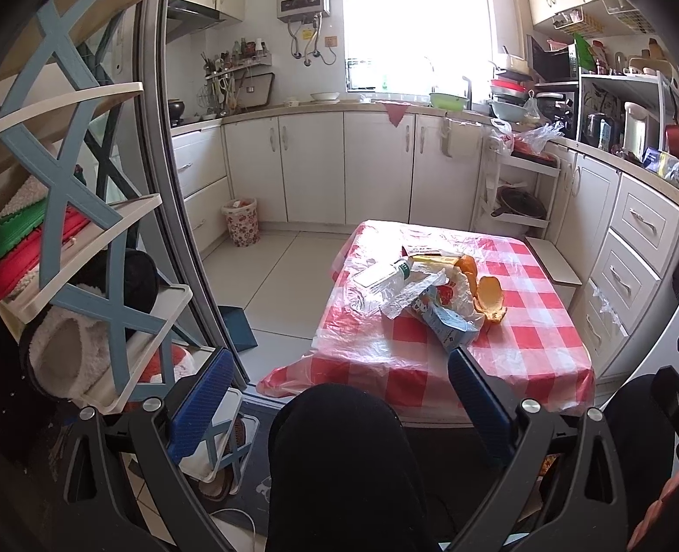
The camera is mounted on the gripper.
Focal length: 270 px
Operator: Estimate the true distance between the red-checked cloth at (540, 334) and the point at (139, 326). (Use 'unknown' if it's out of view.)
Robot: 636 mm
